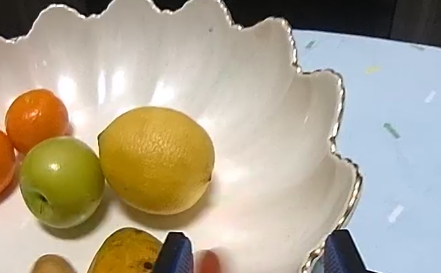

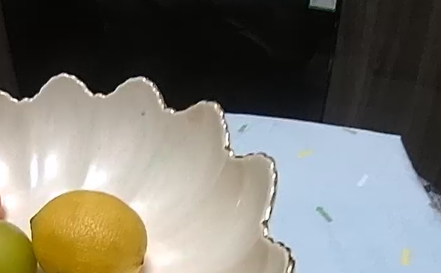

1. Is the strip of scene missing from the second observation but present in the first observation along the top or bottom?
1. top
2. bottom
2
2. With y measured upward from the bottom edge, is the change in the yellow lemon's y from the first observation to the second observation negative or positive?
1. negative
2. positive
1
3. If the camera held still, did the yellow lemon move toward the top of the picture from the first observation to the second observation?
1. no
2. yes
1
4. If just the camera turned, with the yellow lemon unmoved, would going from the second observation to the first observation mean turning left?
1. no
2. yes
2
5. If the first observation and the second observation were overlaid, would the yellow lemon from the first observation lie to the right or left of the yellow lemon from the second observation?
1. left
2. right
2
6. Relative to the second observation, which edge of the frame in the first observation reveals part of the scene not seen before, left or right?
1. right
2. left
2
